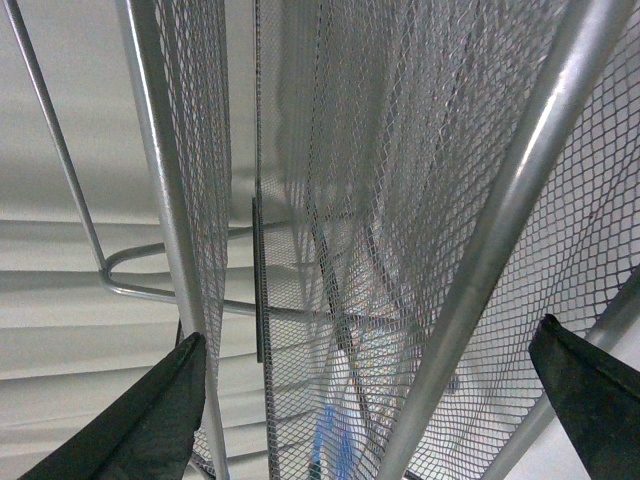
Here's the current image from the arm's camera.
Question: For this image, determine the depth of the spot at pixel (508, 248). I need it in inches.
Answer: 3.0 inches.

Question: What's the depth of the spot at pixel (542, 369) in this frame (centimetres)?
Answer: 9.6 centimetres.

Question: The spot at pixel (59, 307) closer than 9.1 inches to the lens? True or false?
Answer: False.

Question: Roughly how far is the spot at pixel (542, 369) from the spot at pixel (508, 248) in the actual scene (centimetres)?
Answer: 3.9 centimetres.

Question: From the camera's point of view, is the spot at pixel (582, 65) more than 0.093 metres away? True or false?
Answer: False.

